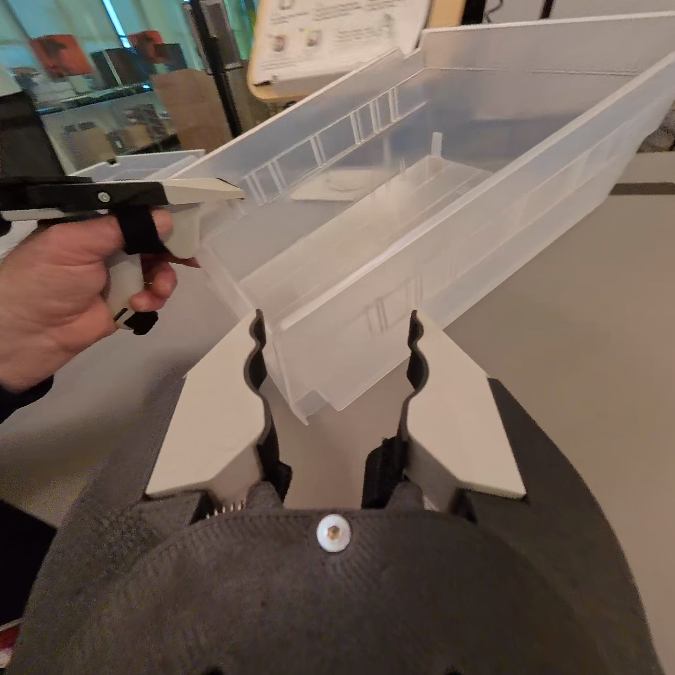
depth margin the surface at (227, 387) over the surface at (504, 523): 3.0 cm
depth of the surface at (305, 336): 12.9 cm
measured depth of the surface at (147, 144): 454.7 cm
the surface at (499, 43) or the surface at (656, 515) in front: the surface at (656, 515)
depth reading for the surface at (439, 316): 19.3 cm
